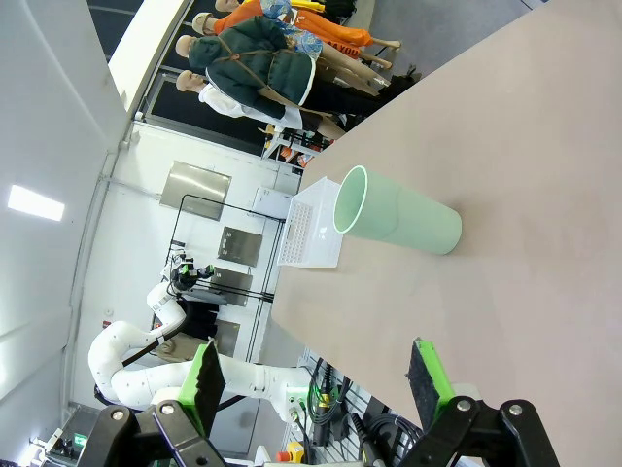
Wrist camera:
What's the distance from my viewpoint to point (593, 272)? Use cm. 25.3 centimeters.
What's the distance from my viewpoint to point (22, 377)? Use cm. 222.0 centimeters.
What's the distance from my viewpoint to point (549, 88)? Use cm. 33.1 centimeters.
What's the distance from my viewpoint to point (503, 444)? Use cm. 8.0 centimeters.
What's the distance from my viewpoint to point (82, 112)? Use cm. 241.5 centimeters.
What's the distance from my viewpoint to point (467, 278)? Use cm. 41.6 centimeters.
